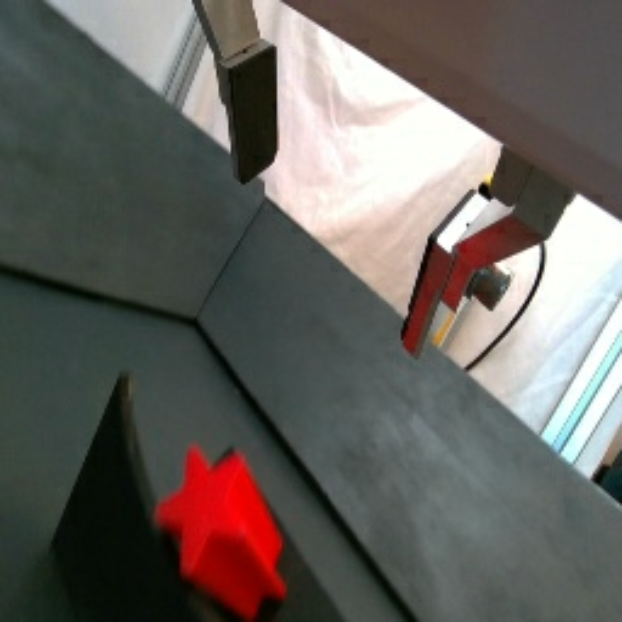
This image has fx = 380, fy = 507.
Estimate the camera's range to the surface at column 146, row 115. 445 mm
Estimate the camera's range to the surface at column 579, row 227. 478 mm
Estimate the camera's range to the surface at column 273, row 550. 206 mm
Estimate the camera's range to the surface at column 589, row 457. 428 mm
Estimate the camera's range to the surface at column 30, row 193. 330 mm
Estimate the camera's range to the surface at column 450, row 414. 400 mm
